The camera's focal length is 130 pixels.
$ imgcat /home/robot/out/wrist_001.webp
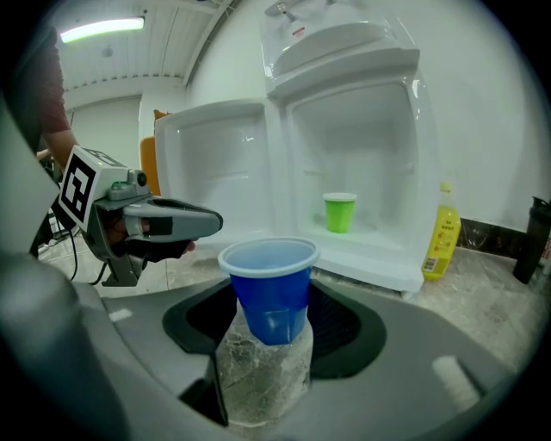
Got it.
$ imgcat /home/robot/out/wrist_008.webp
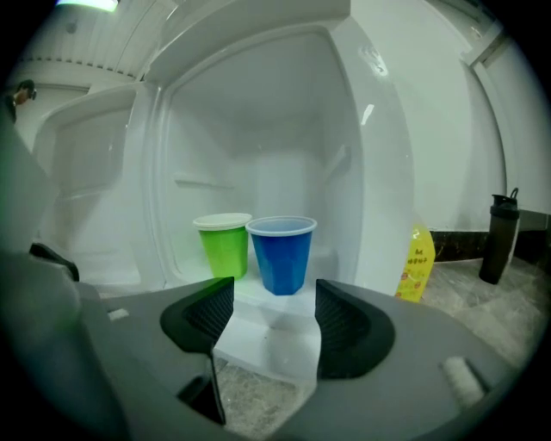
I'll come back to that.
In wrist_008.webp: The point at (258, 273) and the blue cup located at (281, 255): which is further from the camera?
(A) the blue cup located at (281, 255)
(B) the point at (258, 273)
(B)

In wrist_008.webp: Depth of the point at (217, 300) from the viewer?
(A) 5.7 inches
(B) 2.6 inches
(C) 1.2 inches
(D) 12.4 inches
(B)

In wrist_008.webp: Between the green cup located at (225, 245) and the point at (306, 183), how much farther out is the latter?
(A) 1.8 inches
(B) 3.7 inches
(B)

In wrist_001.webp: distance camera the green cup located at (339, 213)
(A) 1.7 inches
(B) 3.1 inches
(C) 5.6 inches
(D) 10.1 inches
(D)

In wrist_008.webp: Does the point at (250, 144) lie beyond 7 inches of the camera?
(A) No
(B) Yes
(B)

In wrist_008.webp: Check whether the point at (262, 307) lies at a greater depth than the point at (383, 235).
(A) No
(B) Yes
(B)

